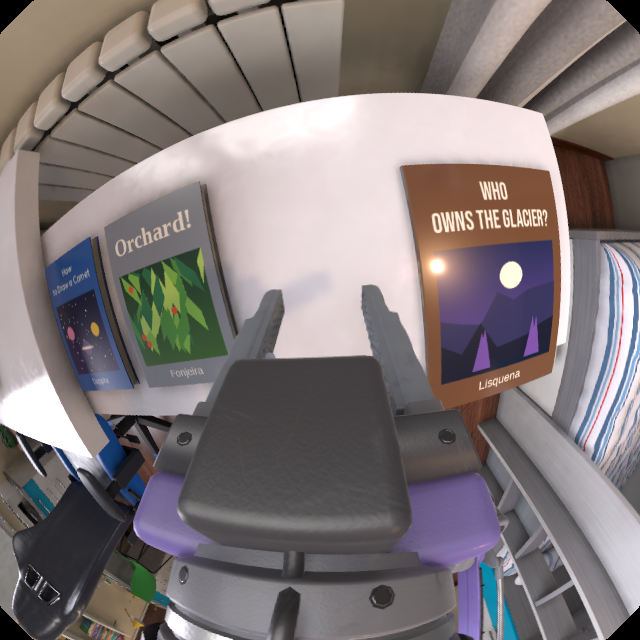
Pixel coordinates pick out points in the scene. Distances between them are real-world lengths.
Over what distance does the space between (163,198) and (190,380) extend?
0.605ft

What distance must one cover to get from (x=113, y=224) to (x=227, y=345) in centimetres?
18.4

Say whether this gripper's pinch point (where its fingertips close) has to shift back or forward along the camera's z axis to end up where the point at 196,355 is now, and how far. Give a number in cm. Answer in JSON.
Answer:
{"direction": "forward", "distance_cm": 6.6}

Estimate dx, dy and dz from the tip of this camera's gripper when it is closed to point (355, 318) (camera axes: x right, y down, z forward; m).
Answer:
(0.031, 0.013, 0.067)

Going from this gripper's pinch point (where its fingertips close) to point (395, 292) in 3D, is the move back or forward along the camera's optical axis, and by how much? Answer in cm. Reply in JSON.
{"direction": "forward", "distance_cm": 5.9}

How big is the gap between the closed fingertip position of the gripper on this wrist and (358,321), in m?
0.077

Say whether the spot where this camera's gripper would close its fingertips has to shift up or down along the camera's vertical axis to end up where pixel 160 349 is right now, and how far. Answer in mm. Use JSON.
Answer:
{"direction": "down", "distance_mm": 45}

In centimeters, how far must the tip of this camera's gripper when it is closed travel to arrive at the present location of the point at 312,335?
7.8

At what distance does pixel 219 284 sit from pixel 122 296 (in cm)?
12.3

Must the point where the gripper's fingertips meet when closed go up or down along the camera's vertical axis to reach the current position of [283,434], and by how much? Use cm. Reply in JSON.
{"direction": "down", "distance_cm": 3.1}

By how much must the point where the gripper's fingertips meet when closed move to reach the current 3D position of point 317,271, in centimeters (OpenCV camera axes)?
(-0.4, -2.8, 5.6)

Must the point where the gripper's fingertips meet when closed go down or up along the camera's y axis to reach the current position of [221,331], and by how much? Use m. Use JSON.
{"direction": "down", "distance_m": 0.025}

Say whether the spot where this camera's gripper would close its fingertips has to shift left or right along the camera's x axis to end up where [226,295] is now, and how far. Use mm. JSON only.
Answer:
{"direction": "left", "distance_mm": 89}

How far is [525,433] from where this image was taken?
31.52 inches

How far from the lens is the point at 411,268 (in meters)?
0.220

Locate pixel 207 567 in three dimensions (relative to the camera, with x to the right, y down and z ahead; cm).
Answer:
(-1.8, 3.9, 2.4)

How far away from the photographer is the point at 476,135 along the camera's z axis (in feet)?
0.586

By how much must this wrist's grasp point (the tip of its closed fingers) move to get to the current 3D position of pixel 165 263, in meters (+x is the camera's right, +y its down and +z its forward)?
(-0.147, -0.039, 0.042)

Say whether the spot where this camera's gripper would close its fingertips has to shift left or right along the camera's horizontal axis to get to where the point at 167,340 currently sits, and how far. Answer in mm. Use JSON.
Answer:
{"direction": "left", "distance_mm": 157}

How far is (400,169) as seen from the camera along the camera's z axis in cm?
19.4
